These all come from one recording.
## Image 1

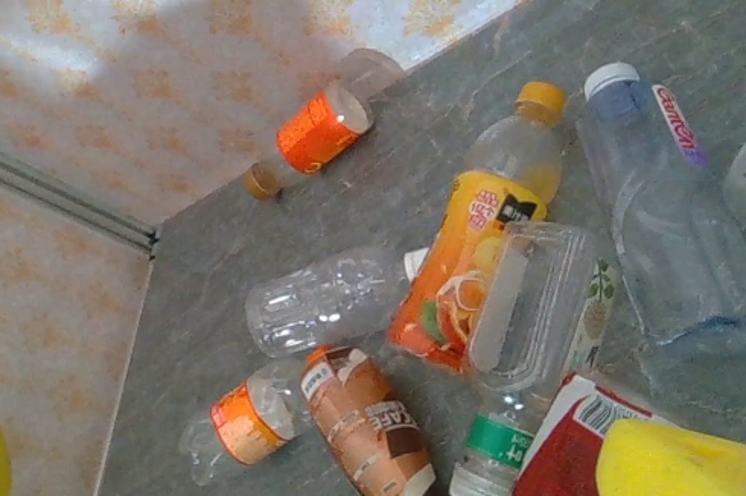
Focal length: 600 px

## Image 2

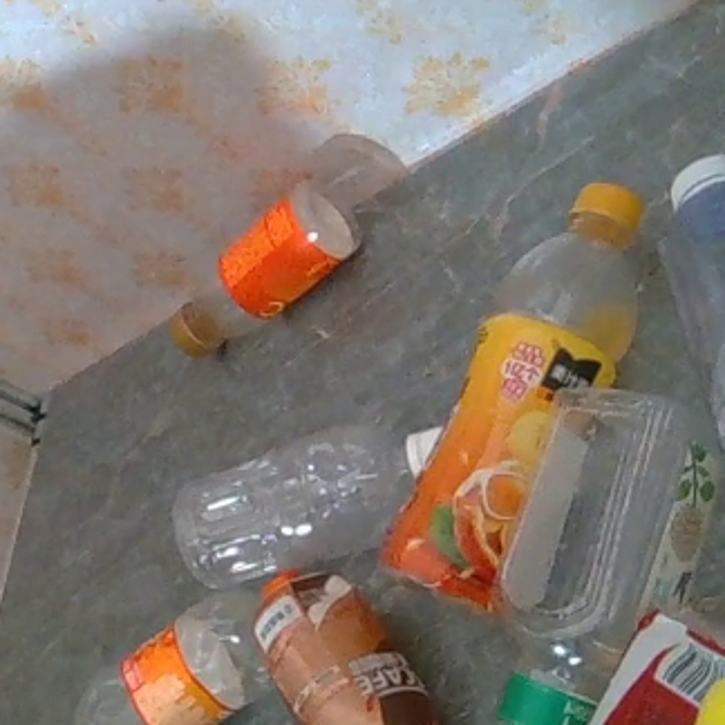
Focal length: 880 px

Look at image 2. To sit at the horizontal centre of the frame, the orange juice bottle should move left.
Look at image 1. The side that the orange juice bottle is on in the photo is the right.
